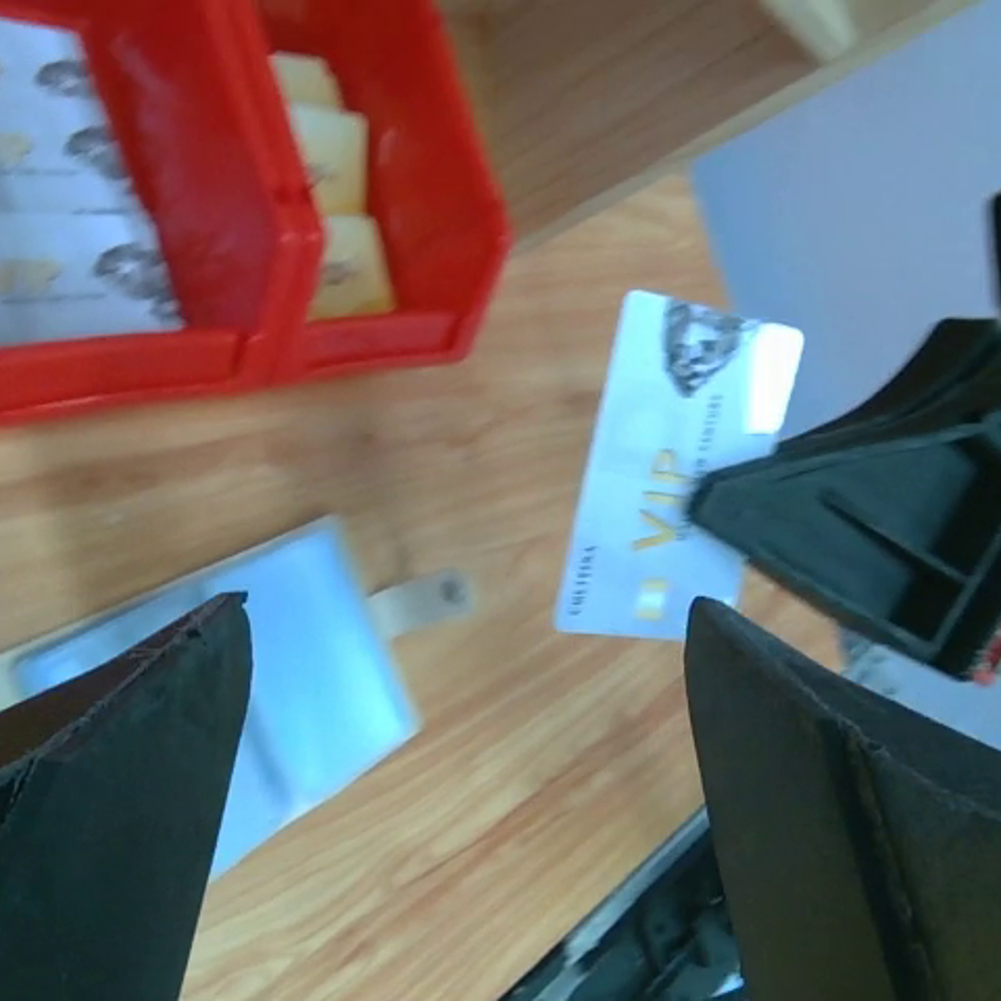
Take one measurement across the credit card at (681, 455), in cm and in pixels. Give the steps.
Real size: about 8.4 cm
Edges: (638, 636), (716, 312)
Apparent size = sqrt((716 - 638)^2 + (636 - 312)^2) = 333 px
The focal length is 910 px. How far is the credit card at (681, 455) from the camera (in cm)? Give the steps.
Depth = focal length * real size / apparent size = 910 * 8.4 / 333 = 23.0 cm
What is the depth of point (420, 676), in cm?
41.3
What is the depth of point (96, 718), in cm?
9.2
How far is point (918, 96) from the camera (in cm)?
65.0
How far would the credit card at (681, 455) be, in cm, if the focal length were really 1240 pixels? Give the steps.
Depth = focal length * real size / apparent size = 1240 * 8.4 / 333 = 31.3 cm
